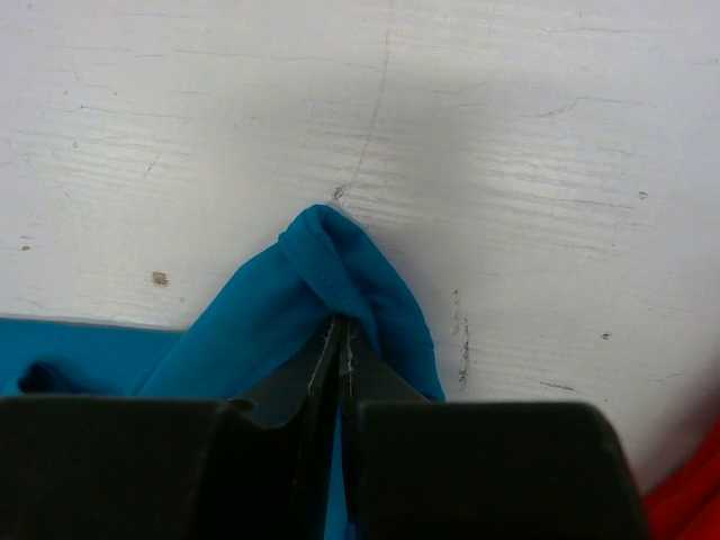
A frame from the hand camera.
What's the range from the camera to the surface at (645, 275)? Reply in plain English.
In camera coordinates, the surface at (645, 275) has a depth of 13.5 cm.
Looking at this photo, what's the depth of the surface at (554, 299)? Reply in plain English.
In camera coordinates, the surface at (554, 299) has a depth of 14.1 cm.
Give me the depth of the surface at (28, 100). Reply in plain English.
The range from the camera to the surface at (28, 100) is 15.3 cm.
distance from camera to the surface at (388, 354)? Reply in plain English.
From the lens, the surface at (388, 354) is about 14.8 cm away.
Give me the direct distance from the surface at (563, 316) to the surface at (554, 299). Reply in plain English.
The distance from the surface at (563, 316) to the surface at (554, 299) is 0.6 cm.
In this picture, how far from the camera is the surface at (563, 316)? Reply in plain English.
From the look of it, the surface at (563, 316) is 14.2 cm from the camera.
